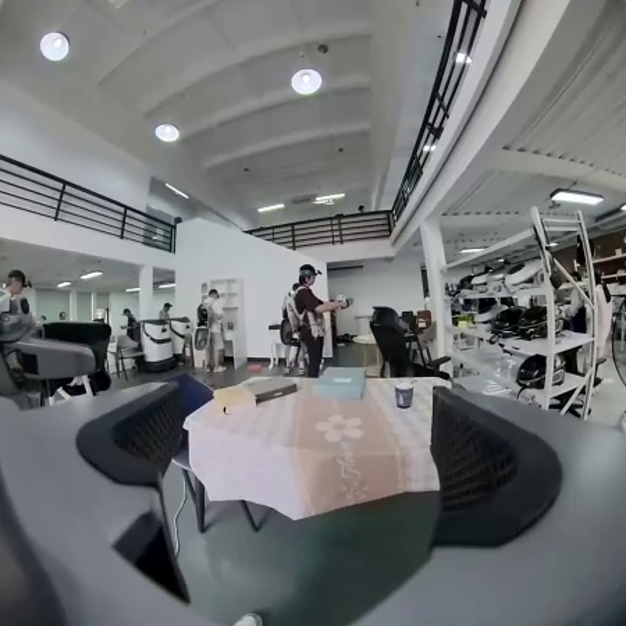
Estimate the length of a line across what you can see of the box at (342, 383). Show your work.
Physical span ≈ 23.6 cm
Endpoints: (317, 383), (365, 383)
Apparent span = 365 - 317 = 48 px
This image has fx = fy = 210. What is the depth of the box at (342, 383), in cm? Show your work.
Depth = focal length × physical span / apparent span = 210 × 23.6 / 48 = 103.2 cm
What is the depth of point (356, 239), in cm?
567.6
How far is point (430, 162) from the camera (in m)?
2.095
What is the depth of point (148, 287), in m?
4.307
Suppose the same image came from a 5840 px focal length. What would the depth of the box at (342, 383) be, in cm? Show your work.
Depth = focal length × physical span / apparent span = 5840 × 23.6 / 48 = 2871.3 cm
